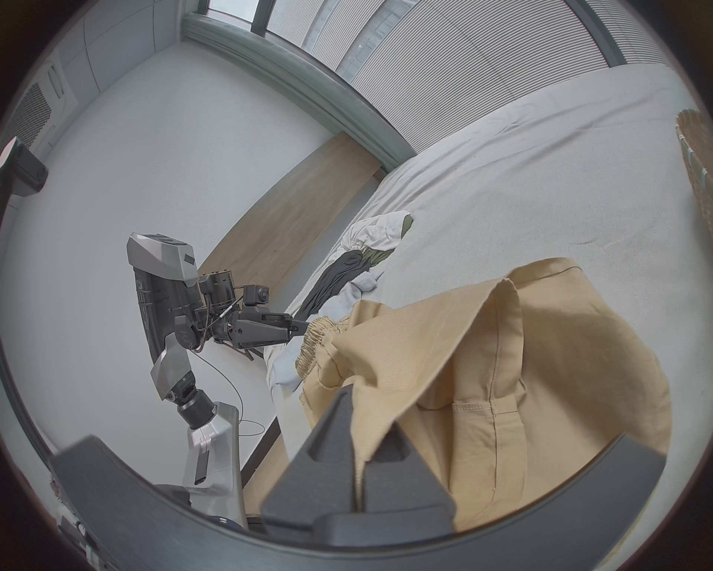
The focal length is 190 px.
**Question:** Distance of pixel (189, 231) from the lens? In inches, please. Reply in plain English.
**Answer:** From where the picture was taken, pixel (189, 231) is about 31.3 in away.

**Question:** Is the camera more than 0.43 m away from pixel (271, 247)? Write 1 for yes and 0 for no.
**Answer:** 1

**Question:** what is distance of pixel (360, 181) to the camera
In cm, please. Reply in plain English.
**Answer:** The distance between the lens and pixel (360, 181) is 119.6 cm.

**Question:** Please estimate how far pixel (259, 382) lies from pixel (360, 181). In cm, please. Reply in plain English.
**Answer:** The distance of pixel (259, 382) from pixel (360, 181) is about 140.7 cm.

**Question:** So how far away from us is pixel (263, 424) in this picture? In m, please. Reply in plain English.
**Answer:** The distance from the camera to pixel (263, 424) is 0.963 m.

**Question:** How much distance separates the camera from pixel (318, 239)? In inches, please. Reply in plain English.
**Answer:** The depth of pixel (318, 239) is 41.7 in.

